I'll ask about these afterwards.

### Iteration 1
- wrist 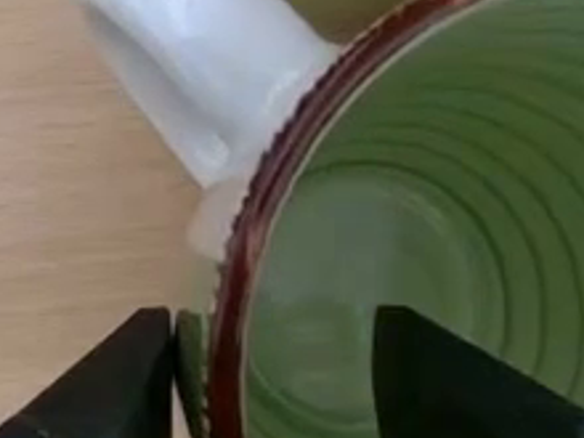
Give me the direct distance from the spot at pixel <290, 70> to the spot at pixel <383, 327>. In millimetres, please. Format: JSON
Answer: {"value_mm": 32}

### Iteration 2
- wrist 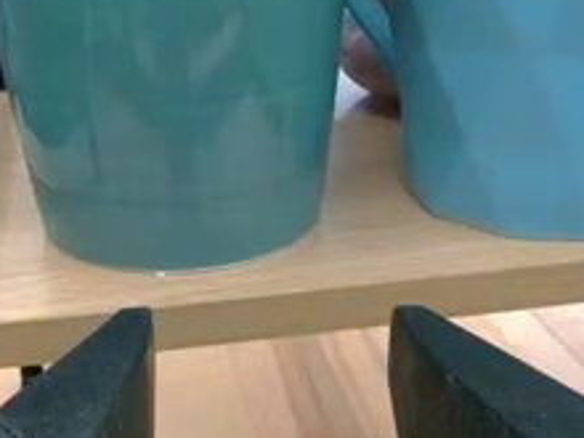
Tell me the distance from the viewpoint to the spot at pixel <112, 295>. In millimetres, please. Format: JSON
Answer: {"value_mm": 198}
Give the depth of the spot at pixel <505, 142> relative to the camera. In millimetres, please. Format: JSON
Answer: {"value_mm": 221}
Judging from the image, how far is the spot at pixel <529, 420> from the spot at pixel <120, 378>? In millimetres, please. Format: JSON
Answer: {"value_mm": 37}
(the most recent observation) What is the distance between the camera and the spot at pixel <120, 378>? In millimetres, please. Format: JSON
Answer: {"value_mm": 82}
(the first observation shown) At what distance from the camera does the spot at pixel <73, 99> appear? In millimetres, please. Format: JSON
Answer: {"value_mm": 180}
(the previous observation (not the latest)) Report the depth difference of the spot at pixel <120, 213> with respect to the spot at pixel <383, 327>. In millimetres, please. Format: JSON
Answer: {"value_mm": 79}
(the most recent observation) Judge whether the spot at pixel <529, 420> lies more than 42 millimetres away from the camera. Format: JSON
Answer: {"value": true}
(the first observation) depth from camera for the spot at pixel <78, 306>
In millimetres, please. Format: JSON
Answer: {"value_mm": 180}
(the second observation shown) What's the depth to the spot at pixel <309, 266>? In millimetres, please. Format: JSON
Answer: {"value_mm": 211}
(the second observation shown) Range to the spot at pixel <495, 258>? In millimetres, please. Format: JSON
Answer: {"value_mm": 218}
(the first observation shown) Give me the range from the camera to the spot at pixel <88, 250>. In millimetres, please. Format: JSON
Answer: {"value_mm": 181}
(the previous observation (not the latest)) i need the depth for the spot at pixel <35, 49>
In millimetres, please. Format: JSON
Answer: {"value_mm": 178}
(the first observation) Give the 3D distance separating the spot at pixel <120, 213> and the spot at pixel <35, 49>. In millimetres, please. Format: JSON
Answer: {"value_mm": 40}
